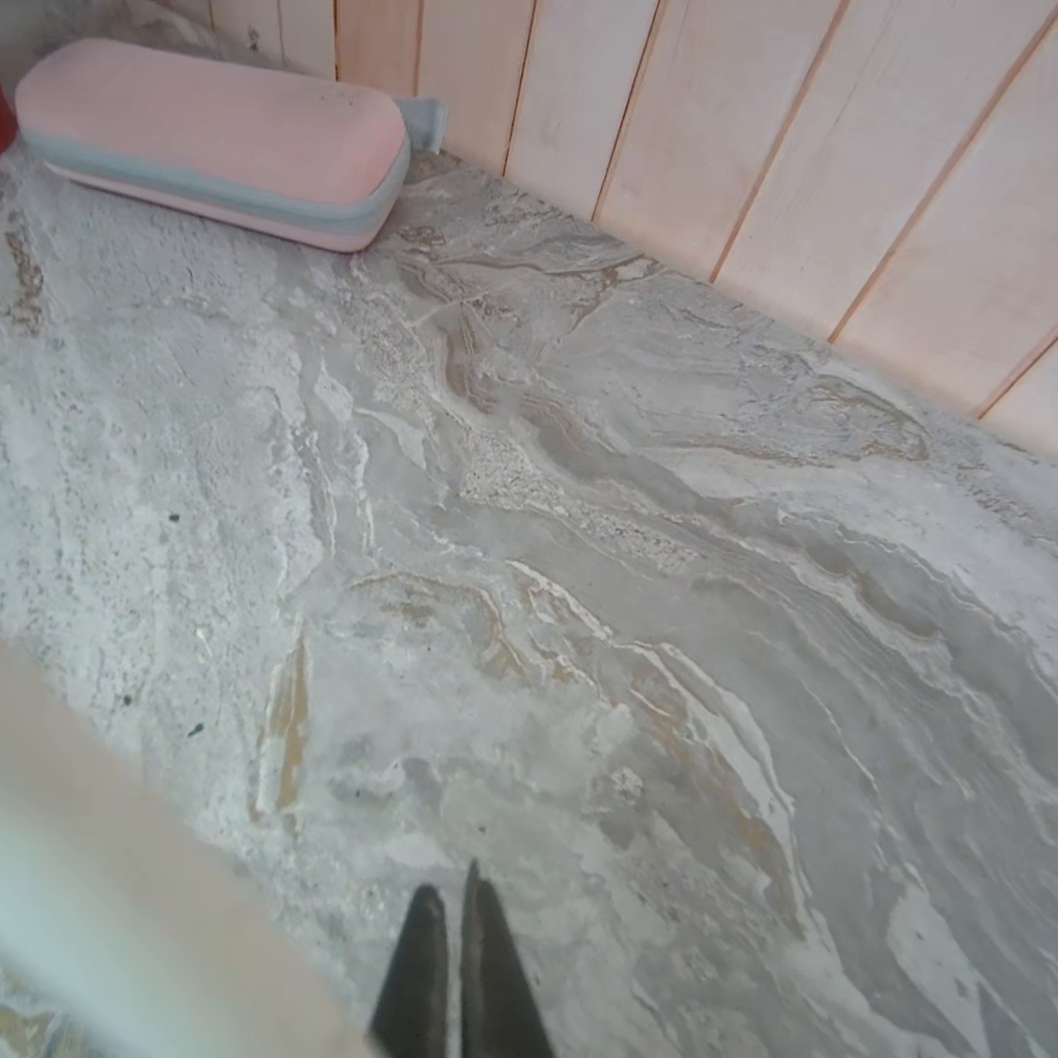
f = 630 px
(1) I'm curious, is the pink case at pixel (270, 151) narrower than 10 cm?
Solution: yes
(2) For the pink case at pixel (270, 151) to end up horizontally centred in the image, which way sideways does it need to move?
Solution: right
